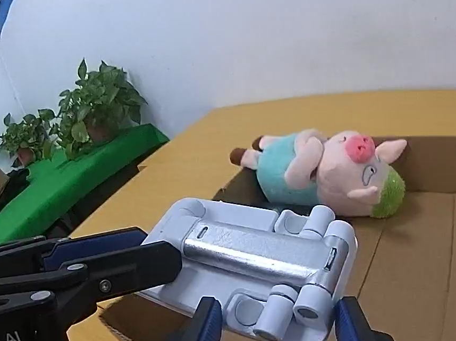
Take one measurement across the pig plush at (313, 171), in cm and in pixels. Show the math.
Physical span ≈ 17.7 cm
Edges: (253, 169), (399, 175)
Span in pixels = sqrt((399 - 253)^2 + (175 - 169)^2) = 146 px
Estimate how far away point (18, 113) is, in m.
1.661
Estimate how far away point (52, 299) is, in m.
0.078
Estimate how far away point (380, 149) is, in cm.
38.1
